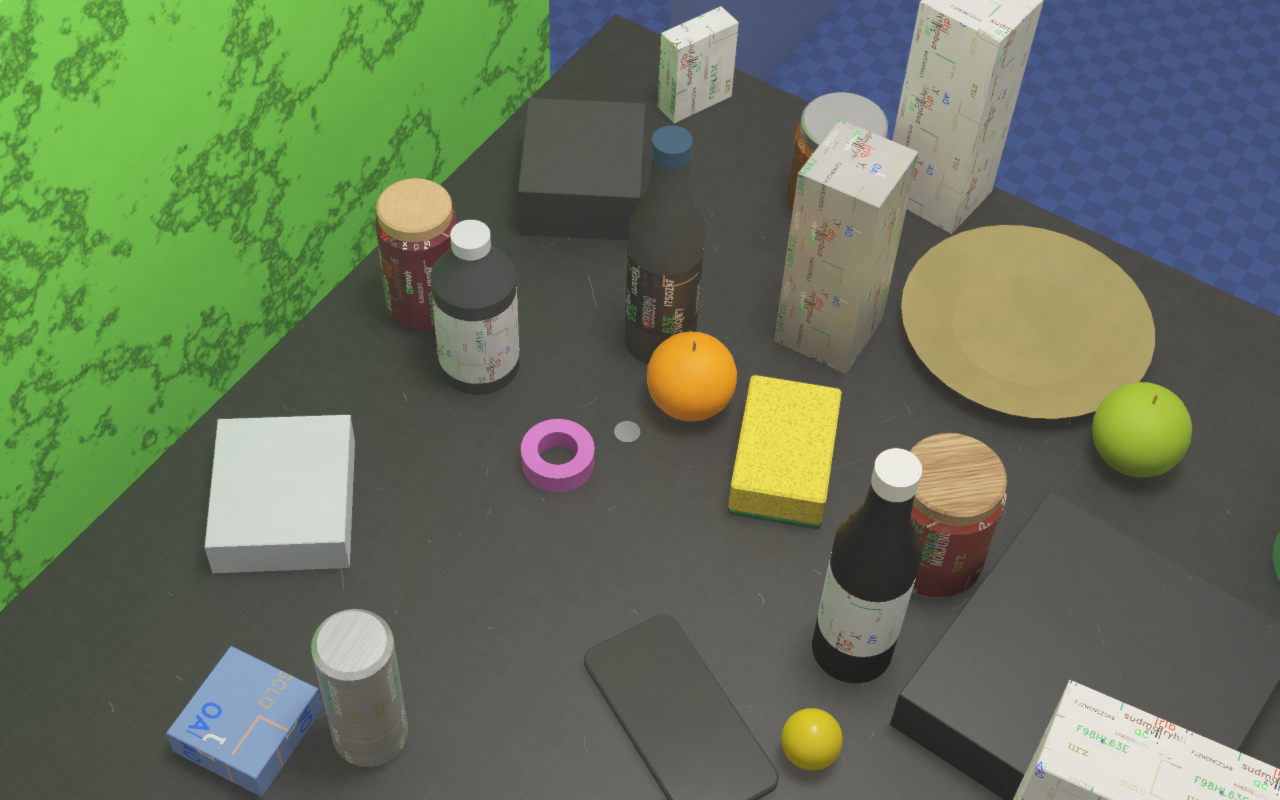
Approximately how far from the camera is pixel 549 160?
150.5cm

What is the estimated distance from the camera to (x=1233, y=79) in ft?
9.545

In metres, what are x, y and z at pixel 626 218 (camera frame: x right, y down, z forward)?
(-0.012, -0.158, 1.502)

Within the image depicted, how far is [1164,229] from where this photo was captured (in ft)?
8.833

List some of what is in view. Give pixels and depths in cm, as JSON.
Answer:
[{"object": "box", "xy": [697, 64], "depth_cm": 157.7}, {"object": "jar", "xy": [955, 511], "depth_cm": 122.2}]

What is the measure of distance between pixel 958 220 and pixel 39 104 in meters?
0.777

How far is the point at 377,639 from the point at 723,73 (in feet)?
2.341

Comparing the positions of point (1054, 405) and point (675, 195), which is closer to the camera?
point (675, 195)

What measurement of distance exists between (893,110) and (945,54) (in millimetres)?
1450

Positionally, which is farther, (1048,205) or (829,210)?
(1048,205)

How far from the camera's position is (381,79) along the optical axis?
1566 mm

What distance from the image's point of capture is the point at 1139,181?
9.039ft

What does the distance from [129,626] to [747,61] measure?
172.3cm

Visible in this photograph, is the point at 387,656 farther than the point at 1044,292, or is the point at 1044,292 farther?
the point at 1044,292

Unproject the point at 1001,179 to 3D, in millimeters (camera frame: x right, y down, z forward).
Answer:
(574, -350, 2748)

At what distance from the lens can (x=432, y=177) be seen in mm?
1732

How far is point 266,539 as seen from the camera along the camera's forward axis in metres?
1.281

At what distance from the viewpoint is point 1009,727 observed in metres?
1.194
